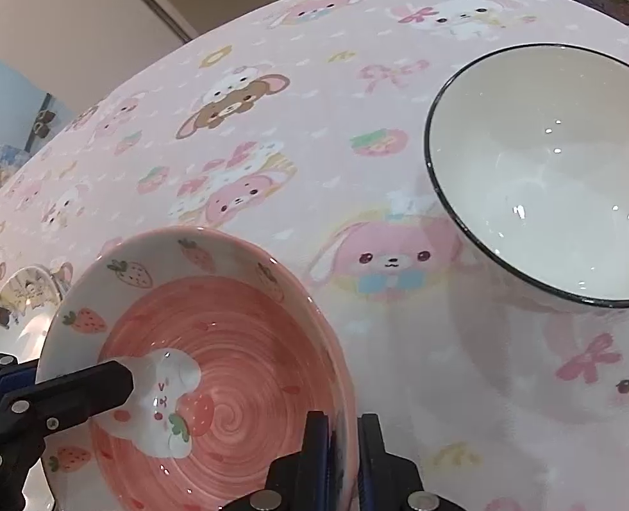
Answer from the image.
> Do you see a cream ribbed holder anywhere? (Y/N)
N.
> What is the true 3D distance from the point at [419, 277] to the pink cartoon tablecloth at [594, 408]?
0.099 m.
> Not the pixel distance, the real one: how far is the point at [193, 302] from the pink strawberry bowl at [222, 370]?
0.030 m.
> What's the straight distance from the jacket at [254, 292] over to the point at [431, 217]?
I can't see the jacket here.
